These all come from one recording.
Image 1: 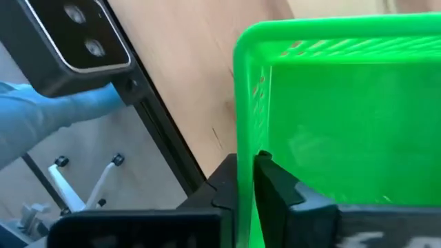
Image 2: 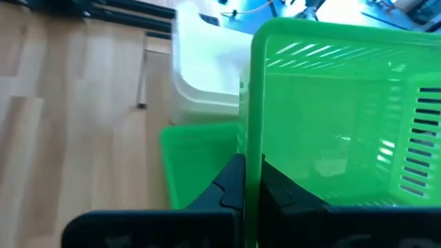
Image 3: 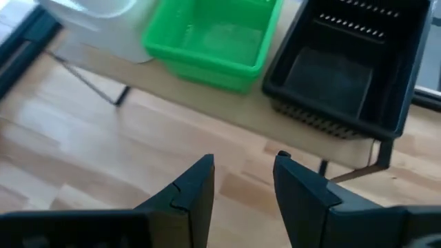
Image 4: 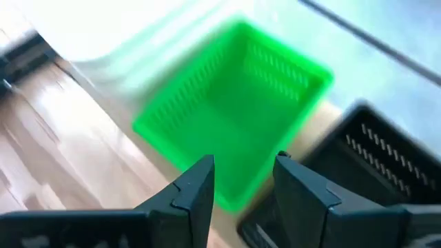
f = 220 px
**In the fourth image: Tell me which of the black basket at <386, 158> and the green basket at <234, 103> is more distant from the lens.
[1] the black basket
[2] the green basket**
2

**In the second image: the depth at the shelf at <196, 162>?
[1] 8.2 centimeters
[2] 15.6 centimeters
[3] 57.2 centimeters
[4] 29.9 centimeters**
4

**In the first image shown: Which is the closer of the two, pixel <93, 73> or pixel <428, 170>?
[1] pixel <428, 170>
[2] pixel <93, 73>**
2

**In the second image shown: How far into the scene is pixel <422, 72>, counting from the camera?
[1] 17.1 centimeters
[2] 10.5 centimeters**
1

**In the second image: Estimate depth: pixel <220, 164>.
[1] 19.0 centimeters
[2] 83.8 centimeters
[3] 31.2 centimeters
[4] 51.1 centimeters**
3

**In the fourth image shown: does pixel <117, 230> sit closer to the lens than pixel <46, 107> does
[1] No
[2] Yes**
2

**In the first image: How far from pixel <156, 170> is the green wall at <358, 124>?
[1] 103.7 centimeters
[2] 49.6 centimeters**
1

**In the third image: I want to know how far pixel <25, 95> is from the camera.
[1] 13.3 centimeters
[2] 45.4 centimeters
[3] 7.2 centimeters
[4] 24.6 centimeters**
2

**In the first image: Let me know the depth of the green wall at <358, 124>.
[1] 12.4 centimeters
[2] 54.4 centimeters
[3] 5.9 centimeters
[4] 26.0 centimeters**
1

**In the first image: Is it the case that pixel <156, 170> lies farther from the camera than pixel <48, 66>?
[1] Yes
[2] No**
1

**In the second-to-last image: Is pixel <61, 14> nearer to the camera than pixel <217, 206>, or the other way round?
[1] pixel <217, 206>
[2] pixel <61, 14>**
2

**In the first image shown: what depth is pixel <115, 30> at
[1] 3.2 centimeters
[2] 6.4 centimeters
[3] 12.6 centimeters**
3

